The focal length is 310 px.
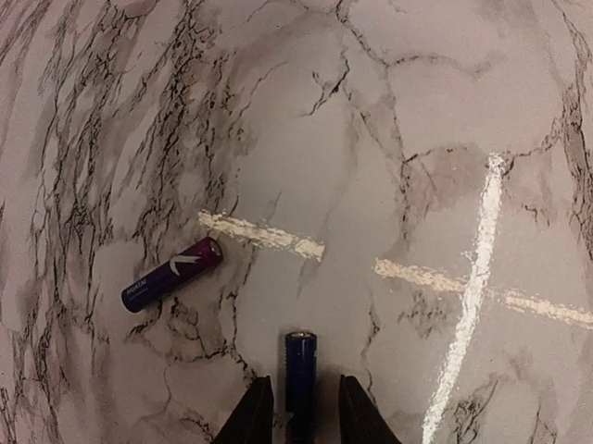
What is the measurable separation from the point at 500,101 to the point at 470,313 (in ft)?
0.270

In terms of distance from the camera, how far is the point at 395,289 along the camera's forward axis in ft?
0.323

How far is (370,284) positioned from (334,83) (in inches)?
2.95

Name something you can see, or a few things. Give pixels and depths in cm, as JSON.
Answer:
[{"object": "dark blue battery", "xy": [298, 365], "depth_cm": 9.4}, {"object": "purple battery", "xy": [171, 274], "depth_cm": 10.1}]

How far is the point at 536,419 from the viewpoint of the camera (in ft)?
0.272

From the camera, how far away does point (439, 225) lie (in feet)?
0.323

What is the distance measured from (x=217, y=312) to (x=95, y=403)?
0.280ft

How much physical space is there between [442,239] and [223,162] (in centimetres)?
8.3

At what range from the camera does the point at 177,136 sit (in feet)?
0.384

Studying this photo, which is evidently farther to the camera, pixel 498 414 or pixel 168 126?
pixel 168 126

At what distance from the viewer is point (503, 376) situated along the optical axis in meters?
0.088

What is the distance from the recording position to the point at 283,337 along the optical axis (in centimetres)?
10.2

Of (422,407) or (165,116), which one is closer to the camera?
(422,407)

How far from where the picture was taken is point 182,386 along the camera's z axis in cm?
10.5

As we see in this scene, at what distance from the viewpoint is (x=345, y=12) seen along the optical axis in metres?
0.114

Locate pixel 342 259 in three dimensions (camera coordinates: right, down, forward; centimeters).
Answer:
(1.3, 1.0, 10.2)

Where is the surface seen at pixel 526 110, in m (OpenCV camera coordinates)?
(0.091, -0.048, 0.098)
